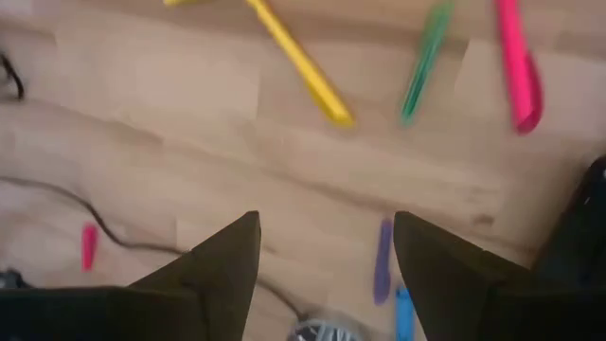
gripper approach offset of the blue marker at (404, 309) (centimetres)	12.9
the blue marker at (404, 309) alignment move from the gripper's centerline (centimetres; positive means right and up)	(+8.8, -16.6)
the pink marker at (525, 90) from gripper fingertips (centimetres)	18.2
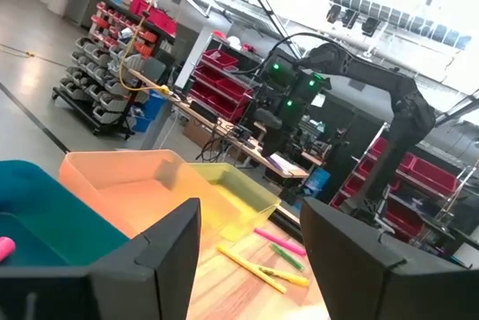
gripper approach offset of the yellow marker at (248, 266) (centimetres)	30.8
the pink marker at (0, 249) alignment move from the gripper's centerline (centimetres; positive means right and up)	(-22.2, -11.1)
